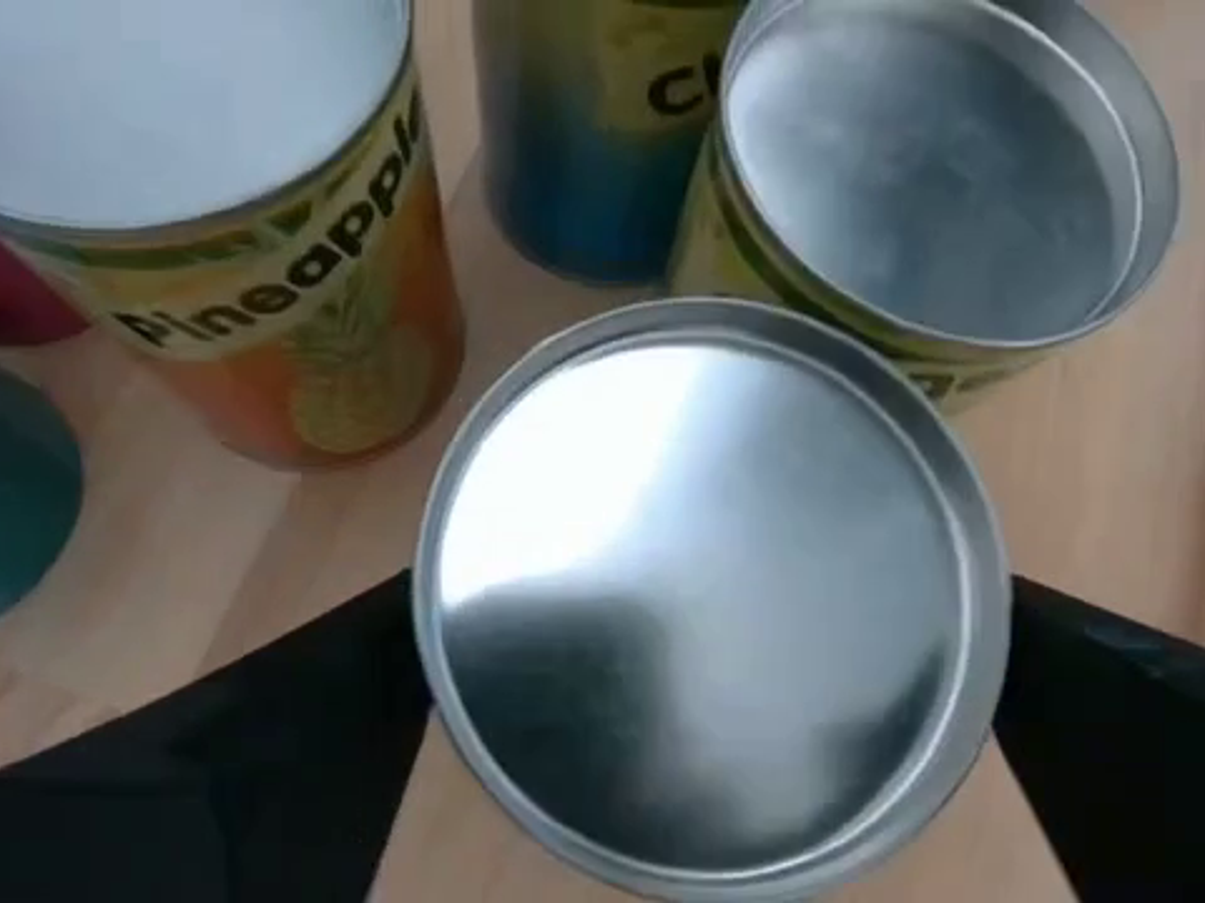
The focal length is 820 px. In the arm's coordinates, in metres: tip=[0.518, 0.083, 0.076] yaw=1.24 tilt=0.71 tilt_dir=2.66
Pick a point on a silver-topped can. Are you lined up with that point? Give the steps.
Silver-topped can: pixel (706, 590)
Going straight down, the gripper lands at: (718, 593)
Gap right in the image ≈ -0.006 m
Gap up in the image ≈ -0.004 m
Image right, in the arm's axes = (cos(yaw), sin(yaw)) = (cos(1.24), sin(1.24)) = (0.325, 0.946)
Image up, in the arm's axes = (-sin(yaw), cos(yaw)) = (-0.946, 0.325)
Move = gap right × image right + gap up × image up = -0.006 × (0.325, 0.946) + (-0.004) × (-0.946, 0.325) = (0.002, -0.007) m
Target = tip + move = (0.518, 0.083) + (0.002, -0.007) = (0.520, 0.076) m
Distance to move = √(0.002² + (-0.007)²) = 0.007 m
Lined up (within 0.02 m)? 0.007 < 0.02, so yes
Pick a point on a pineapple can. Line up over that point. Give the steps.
Pineapple can: pixel (166, 151)
Going straight down, the gripper lands at: (718, 593)
Gap right in the image ≈ -0.073 m
Gap up in the image ≈ 0.050 m
Image right, in the arm's axes = (cos(yaw), sin(yaw)) = (cos(1.24), sin(1.24)) = (0.325, 0.946)
Image up, in the arm's axes = (-sin(yaw), cos(yaw)) = (-0.946, 0.325)
Move = gap right × image right + gap up × image up = -0.073 × (0.325, 0.946) + 0.050 × (-0.946, 0.325) = (-0.071, -0.053) m
Target = tip + move = (0.518, 0.083) + (-0.071, -0.053) = (0.447, 0.030) m
Distance to move = √((-0.071)² + (-0.053)²) = 0.089 m
Lined up already (within 0.02 m)? 0.089 ≥ 0.02, so no
